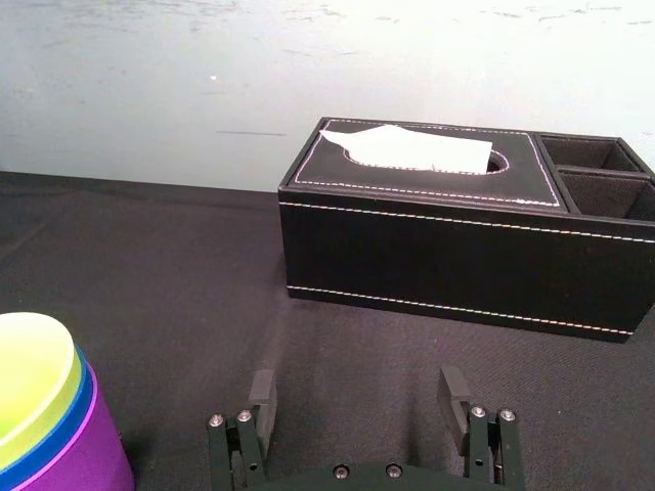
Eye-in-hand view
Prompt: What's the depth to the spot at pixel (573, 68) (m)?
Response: 0.530 m

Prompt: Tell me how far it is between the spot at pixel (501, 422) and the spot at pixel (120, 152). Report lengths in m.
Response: 0.798 m

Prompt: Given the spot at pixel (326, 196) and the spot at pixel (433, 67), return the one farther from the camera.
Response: The spot at pixel (433, 67)

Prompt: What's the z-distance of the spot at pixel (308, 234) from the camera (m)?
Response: 0.268 m

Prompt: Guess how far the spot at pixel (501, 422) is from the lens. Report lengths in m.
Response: 0.148 m

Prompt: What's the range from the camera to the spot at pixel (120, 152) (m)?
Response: 0.751 m

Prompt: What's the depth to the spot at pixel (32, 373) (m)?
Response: 0.138 m

